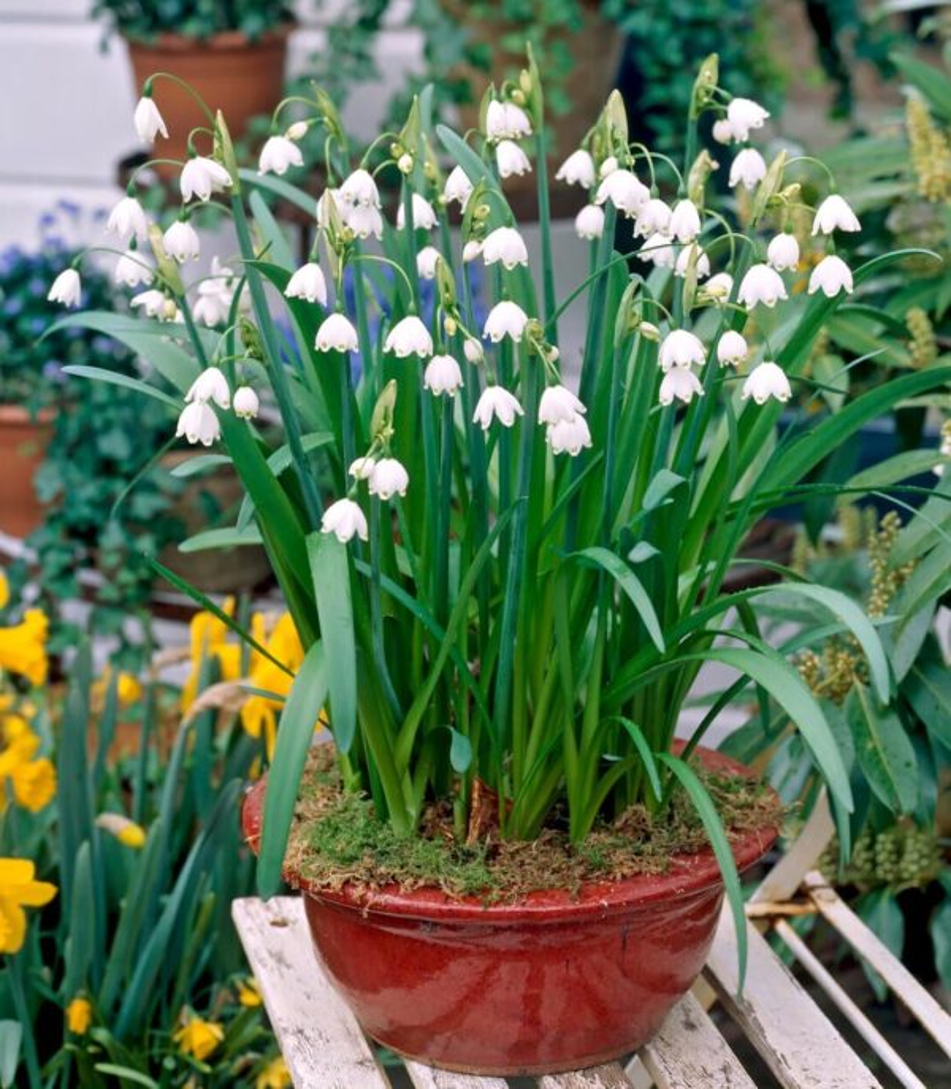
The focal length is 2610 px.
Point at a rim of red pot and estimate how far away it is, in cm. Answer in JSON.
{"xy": [541, 899], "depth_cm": 163.8}
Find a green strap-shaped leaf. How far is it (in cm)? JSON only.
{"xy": [289, 766], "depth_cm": 150.4}
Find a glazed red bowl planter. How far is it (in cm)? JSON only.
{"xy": [519, 962], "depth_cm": 165.7}
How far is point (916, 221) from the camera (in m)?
2.477
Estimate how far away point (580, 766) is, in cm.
169.0
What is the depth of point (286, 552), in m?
1.656
